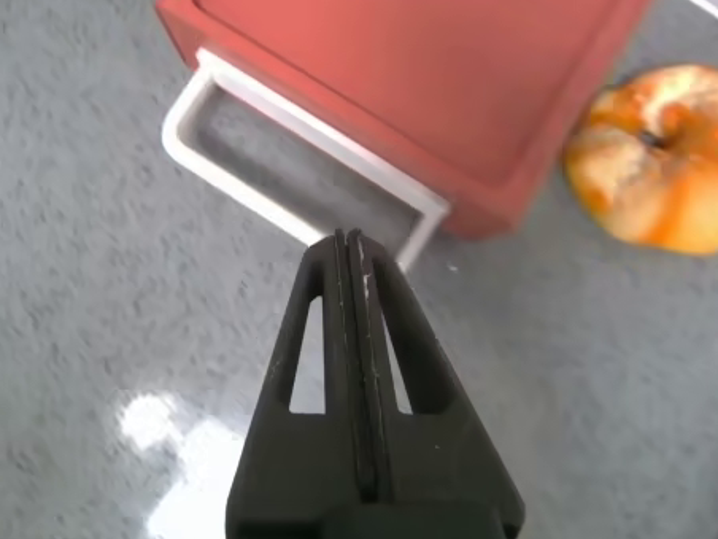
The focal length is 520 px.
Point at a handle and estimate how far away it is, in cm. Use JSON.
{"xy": [275, 142], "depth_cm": 31.4}
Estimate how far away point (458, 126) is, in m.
0.23
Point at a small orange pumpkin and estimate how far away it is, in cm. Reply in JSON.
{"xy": [674, 134], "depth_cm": 29.2}
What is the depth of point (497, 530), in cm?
6.2
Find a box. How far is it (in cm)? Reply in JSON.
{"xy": [437, 62], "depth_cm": 23.8}
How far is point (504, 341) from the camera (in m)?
0.30
